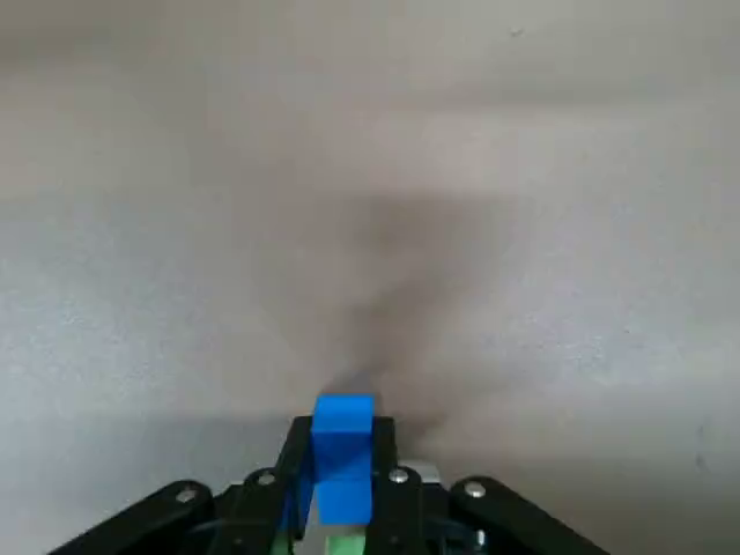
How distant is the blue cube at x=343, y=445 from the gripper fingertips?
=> about 0.9 inches
